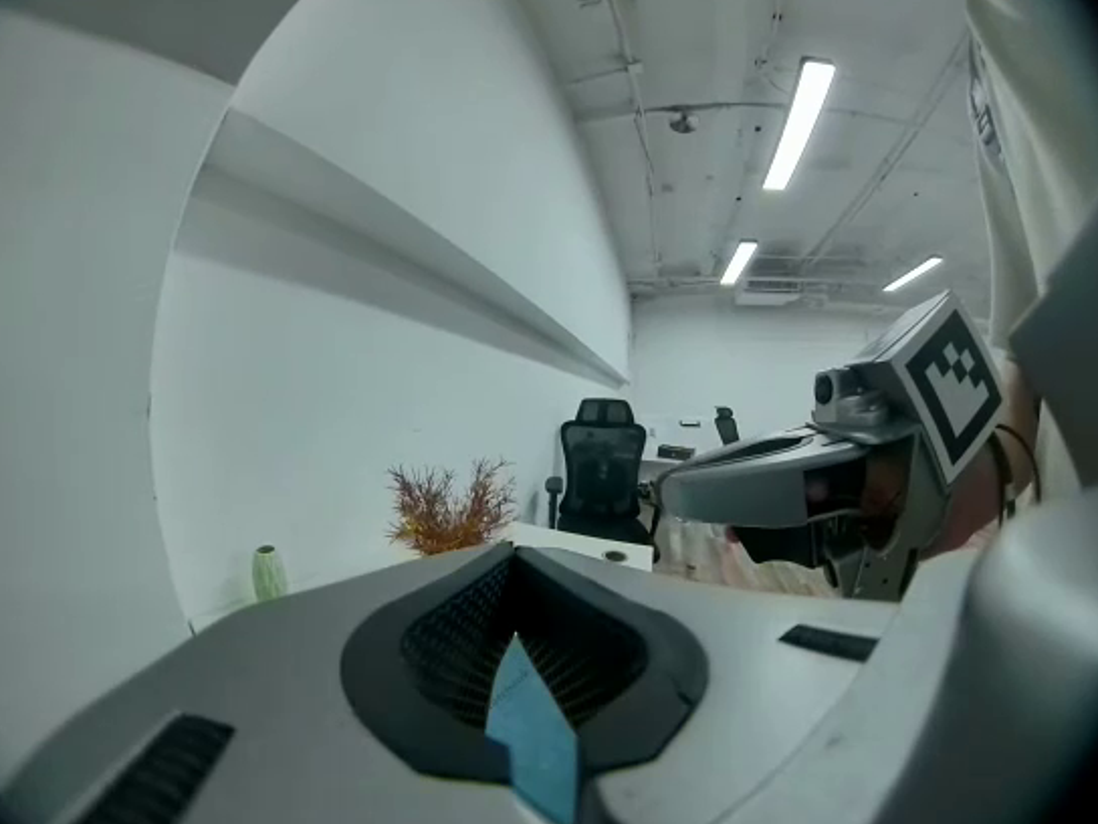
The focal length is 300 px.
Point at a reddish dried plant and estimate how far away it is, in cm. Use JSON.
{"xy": [445, 507], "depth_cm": 46.0}
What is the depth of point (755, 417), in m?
3.935
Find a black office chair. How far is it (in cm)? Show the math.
Position in the image: (600, 469)
Opposite edges: (566, 470), (638, 470)
Size in pixels = 638 - 566 = 72 px
True size ~ 42.3 cm
Distance = focal length * true size / size in pixels = 300 * 42.3 / 72 = 176.2 cm
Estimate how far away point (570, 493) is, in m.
1.710
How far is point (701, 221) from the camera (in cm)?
289.2
